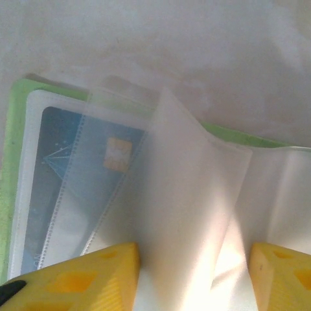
Q: The lime-green card holder at pixel x=16, y=129 within 1.3 inches of the fingers' ends? Return a boolean.
A: false
Q: The blue credit card at pixel x=65, y=175 within 1 inch of the fingers' ends? Return a boolean.
A: false
